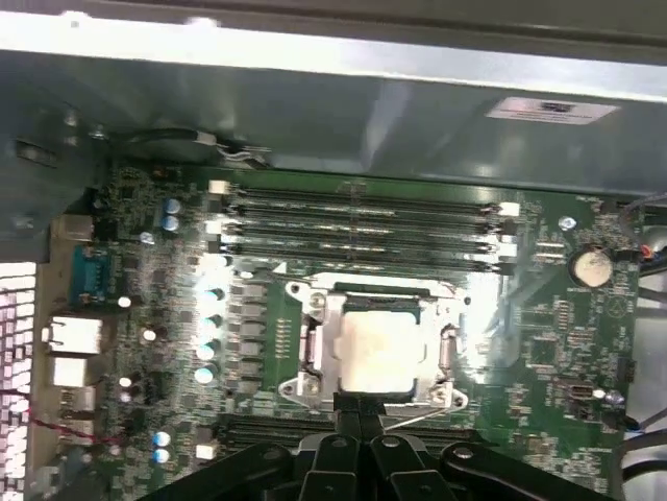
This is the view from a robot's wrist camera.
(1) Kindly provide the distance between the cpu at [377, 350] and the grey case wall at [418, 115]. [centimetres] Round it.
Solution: Approximately 13 centimetres
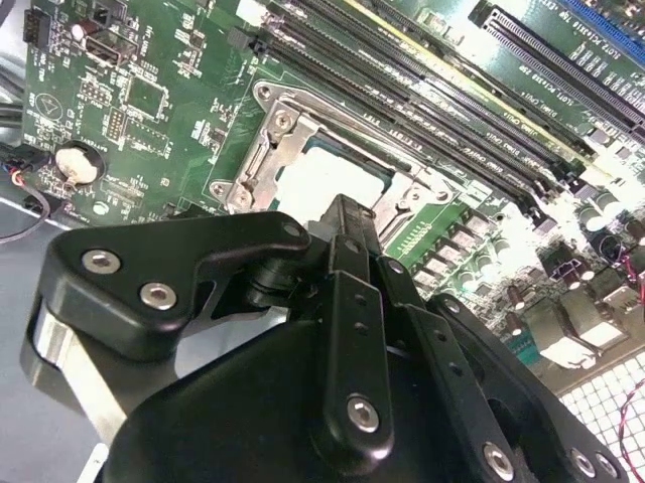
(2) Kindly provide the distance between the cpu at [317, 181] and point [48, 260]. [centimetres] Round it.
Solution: Approximately 13 centimetres
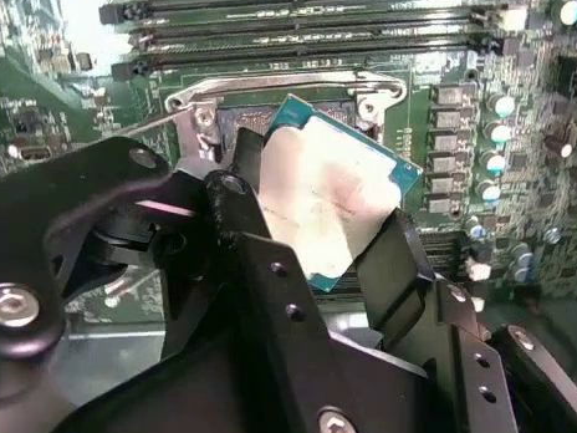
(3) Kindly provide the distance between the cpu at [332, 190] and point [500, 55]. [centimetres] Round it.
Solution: Approximately 10 centimetres
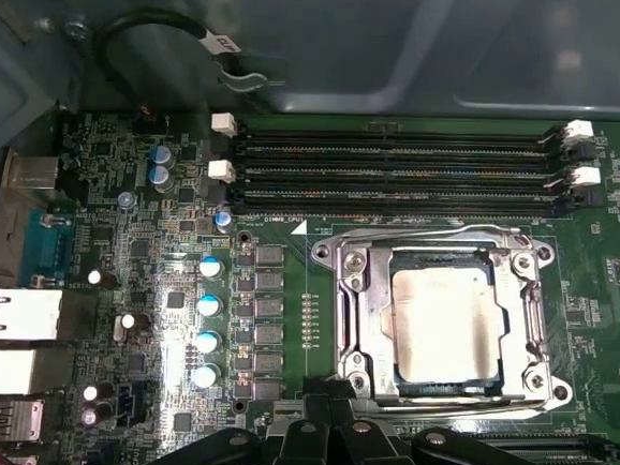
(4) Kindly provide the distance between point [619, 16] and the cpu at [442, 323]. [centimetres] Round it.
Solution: Approximately 12 centimetres
